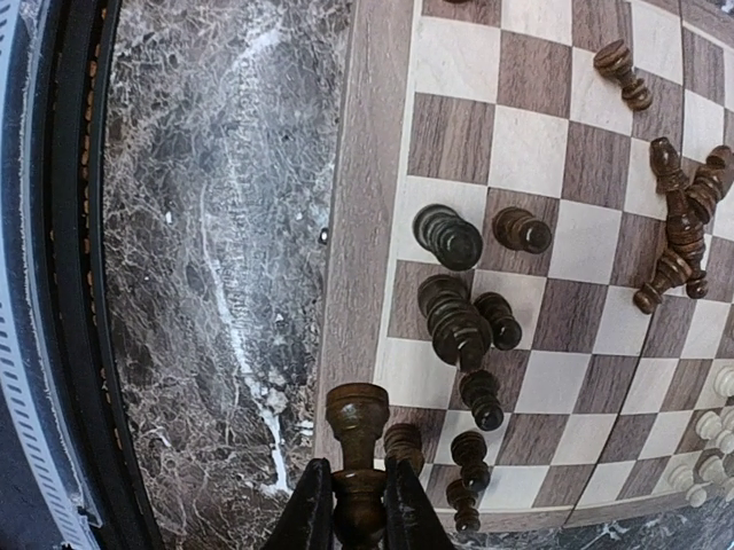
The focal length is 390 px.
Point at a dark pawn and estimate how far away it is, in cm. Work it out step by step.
Position in the image: (447, 235)
Opposite edges: (433, 253), (463, 220)
Size in the image = √((463 − 433)² + (253 − 220)²) = 45 px
True size ≈ 1.1 cm
Depth = focal length × true size / size in the image = 390 × 1.1 / 45 = 9.5 cm
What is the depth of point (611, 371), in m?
0.147
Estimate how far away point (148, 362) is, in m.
0.190
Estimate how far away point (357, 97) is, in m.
0.130
